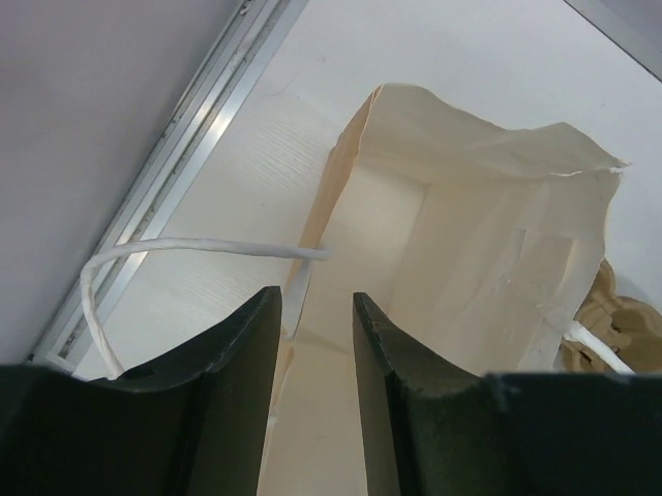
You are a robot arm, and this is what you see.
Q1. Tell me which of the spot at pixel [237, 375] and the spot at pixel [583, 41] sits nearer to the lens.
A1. the spot at pixel [237, 375]

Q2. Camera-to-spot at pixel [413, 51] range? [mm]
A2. 409 mm

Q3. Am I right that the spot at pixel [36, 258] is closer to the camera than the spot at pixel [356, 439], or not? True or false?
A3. true

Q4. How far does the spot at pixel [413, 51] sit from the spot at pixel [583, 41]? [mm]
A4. 181 mm

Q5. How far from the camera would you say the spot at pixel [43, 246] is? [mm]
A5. 350 mm

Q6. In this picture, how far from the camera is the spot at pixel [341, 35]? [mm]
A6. 403 mm

